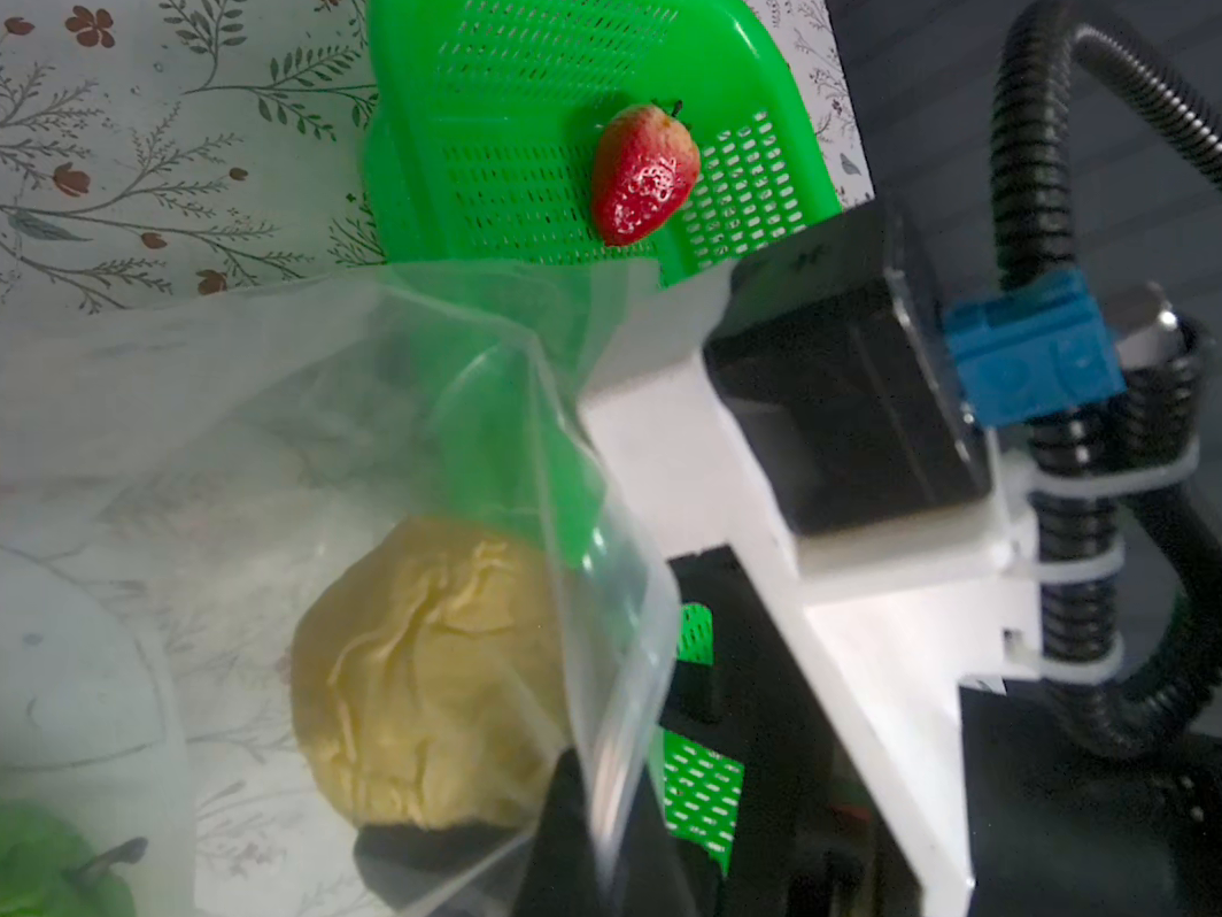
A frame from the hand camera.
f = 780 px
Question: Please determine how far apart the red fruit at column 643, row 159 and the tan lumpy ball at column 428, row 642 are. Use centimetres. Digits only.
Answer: 33.7

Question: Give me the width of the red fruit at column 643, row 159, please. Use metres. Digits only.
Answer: 0.067

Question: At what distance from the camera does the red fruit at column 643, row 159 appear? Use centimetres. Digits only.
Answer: 41.6

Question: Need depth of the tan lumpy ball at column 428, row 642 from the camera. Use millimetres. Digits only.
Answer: 111

